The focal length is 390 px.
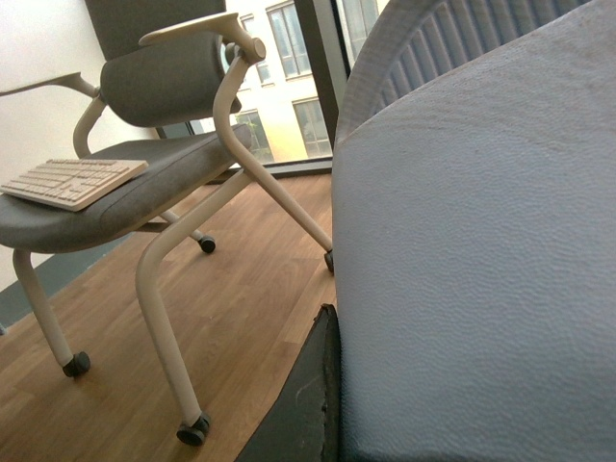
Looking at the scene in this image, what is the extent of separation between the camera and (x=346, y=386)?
7.3cm

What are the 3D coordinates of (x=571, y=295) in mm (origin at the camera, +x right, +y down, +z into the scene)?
(39, 9, 55)

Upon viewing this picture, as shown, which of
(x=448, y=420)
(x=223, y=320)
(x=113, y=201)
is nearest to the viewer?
(x=448, y=420)

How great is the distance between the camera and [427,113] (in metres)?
0.08

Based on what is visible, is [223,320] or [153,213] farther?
[223,320]

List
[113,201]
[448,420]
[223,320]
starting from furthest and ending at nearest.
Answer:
1. [223,320]
2. [113,201]
3. [448,420]

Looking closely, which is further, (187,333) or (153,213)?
(187,333)

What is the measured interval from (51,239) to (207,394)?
1.343 feet

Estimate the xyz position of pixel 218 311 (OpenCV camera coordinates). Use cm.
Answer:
(-23.3, 19.5, 100.1)

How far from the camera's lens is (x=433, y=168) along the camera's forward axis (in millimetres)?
71

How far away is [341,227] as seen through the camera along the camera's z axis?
8.6cm

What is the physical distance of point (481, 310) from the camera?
0.198 ft

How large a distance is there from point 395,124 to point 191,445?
0.77 metres

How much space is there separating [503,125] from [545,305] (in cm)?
3.1

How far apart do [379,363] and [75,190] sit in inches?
27.98

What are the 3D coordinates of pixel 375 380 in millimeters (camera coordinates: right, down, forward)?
(12, 26, 68)

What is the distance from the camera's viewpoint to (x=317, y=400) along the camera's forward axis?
0.06 meters

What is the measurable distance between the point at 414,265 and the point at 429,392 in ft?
0.07

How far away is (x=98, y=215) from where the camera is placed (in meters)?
0.59

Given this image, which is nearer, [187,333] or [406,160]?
[406,160]

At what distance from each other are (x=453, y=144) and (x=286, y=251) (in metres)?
1.10

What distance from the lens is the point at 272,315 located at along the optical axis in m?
0.92

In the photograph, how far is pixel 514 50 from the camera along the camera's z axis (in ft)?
0.23
